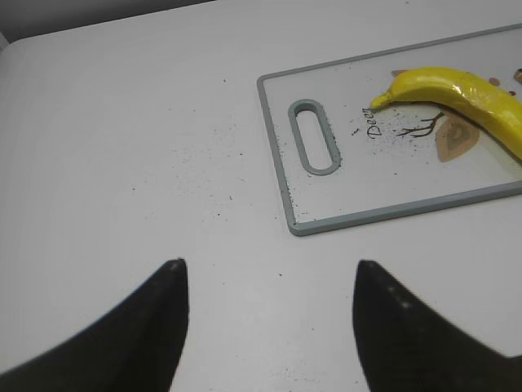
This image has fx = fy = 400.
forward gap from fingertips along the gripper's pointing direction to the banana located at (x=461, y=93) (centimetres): 30.7
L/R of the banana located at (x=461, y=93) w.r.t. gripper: right
